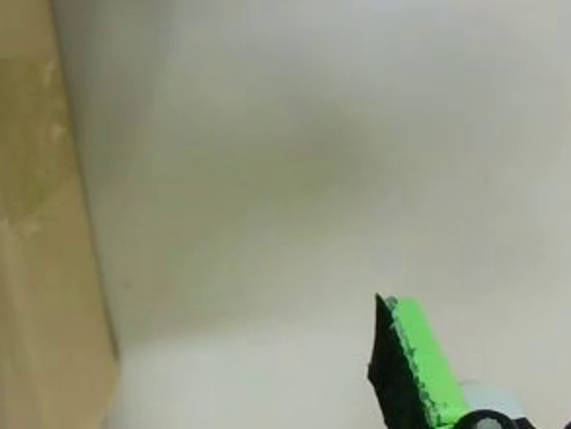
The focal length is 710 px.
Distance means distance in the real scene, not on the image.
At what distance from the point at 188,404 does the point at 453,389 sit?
24.1 cm

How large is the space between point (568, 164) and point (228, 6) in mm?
167

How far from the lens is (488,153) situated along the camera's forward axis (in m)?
0.306

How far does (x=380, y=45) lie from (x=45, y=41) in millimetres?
142

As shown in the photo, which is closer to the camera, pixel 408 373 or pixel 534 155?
pixel 408 373

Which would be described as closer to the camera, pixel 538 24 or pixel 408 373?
pixel 408 373

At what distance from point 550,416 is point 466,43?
190mm

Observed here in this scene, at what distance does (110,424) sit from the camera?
34.1cm

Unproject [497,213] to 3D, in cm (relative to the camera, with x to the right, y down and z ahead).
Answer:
(9.7, 0.0, 31.2)

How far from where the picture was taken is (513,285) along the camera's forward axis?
321 millimetres

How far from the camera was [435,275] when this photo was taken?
0.320 m

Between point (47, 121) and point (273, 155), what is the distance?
9.7 centimetres

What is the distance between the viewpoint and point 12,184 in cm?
22.5

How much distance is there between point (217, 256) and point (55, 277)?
8.2cm

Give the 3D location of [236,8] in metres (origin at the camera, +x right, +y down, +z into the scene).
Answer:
(-0.019, -0.086, 0.290)

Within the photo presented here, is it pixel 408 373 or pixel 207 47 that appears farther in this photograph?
pixel 207 47

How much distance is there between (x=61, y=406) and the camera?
0.808 feet

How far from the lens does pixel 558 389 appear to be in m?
0.335

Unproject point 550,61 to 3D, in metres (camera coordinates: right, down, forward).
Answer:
(0.119, -0.065, 0.295)

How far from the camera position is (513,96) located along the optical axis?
29.9 centimetres

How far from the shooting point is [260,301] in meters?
0.323
